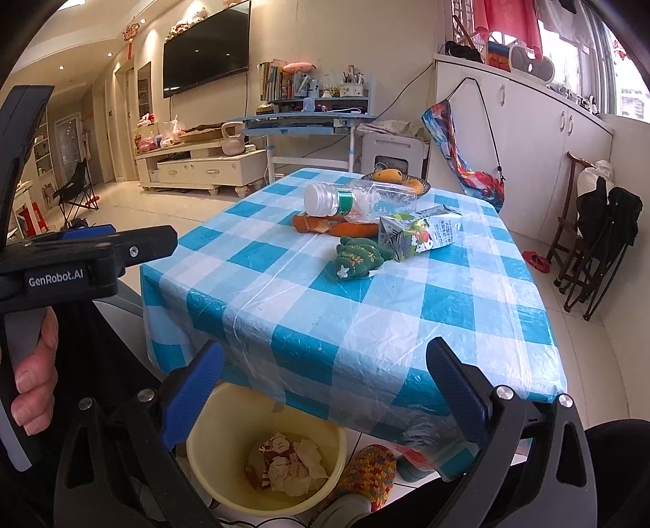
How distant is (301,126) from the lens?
45.47 inches

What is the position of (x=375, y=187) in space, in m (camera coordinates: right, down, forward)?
(0.063, -0.108, 0.299)

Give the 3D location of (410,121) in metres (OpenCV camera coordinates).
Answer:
(0.525, -0.930, 1.270)

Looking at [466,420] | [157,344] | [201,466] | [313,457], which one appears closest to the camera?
[466,420]

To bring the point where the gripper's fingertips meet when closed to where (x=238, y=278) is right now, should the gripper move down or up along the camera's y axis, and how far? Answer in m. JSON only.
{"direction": "up", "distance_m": 0.031}

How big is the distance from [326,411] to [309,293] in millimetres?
131

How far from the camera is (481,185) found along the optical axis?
3.488ft

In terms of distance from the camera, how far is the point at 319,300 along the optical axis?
0.229m

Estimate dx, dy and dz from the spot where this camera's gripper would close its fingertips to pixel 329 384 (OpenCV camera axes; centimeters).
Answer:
(0.3, 5.9, 7.1)

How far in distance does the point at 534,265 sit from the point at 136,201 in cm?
319.8

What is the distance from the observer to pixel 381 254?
26.7cm

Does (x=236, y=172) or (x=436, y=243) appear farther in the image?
(x=236, y=172)

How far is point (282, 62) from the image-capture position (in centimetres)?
123.4

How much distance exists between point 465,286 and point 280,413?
38.6cm

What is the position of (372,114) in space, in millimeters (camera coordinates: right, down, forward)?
(287, -959, 1280)

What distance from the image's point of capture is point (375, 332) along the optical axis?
0.647 ft

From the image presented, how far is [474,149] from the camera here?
102.0cm

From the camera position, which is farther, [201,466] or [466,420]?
[201,466]

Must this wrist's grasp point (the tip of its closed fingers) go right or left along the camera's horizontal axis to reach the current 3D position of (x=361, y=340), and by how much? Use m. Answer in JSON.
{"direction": "right", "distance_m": 0.028}

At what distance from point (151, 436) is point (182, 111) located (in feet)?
9.093

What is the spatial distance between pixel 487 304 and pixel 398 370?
0.432ft

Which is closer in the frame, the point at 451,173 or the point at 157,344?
the point at 157,344

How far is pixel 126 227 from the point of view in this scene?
141.8 centimetres

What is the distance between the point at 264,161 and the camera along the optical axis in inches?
65.24

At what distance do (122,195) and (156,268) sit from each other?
3.013 m

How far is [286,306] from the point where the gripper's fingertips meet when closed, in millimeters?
99

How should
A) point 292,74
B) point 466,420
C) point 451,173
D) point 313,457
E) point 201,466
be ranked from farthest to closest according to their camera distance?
point 292,74, point 451,173, point 313,457, point 201,466, point 466,420
